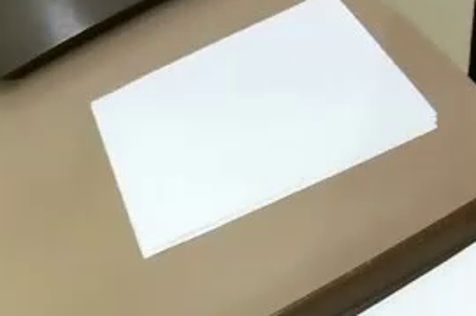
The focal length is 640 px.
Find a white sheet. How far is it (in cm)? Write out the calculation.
Pixel: (295, 99)
Edges: (119, 181), (388, 56)
Apparent size = √((388 − 119)² + (181 − 56)²) = 297 px
True size ≈ 30.1 cm
Distance = focal length × true size ÷ apparent size = 640 × 30.1 ÷ 297 = 64.9 cm
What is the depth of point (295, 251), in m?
0.533
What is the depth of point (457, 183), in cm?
52.2
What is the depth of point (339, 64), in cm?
62.1
